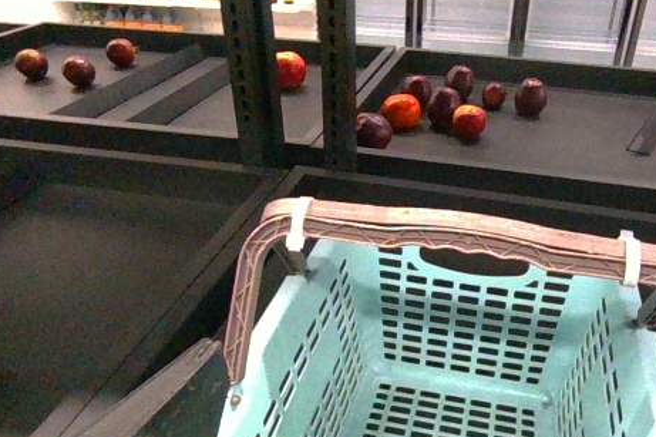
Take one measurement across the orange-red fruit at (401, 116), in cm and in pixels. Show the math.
True span ≈ 7.9 cm
Endpoints: (397, 94), (404, 129)
Span in pixels = √((404 - 397)² + (129 - 94)²) = 36 px
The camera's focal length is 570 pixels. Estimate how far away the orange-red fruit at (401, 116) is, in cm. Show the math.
Depth = focal length × true span / span in pixels = 570 × 7.9 / 36 = 125.1 cm
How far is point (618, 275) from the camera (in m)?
0.320
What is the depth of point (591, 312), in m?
0.558
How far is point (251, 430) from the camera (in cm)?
37.4
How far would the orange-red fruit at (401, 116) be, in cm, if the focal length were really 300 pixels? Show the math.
Depth = focal length × true span / span in pixels = 300 × 7.9 / 36 = 65.8 cm
